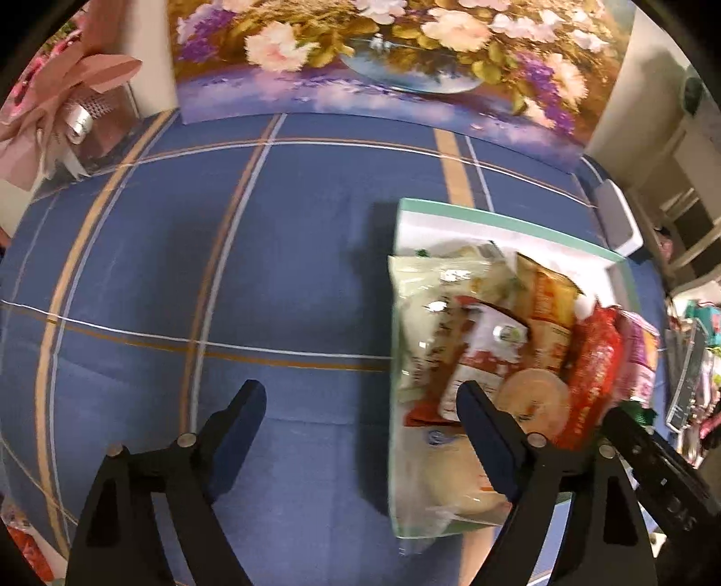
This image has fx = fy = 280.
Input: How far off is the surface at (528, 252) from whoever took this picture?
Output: 9.0 in
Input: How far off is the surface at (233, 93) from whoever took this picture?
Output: 9.7 in
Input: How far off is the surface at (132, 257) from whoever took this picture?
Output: 7.8 in
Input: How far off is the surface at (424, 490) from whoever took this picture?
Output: 4.9 in
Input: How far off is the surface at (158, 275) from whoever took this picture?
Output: 7.7 in
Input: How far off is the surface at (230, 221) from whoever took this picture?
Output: 8.6 in
